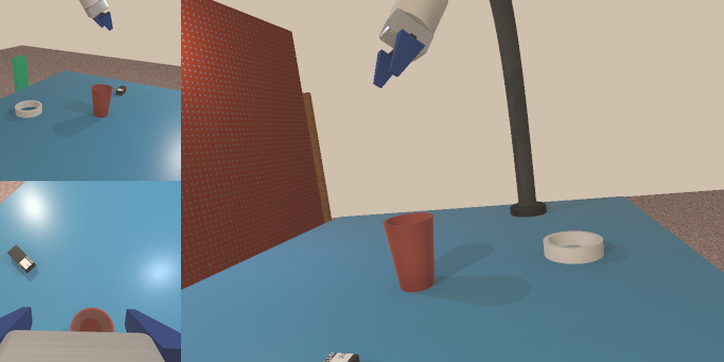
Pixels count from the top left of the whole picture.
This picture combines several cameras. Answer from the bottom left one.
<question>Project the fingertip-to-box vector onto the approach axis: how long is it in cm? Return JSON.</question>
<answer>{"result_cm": 31.2}</answer>
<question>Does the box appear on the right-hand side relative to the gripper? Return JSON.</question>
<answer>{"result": false}</answer>
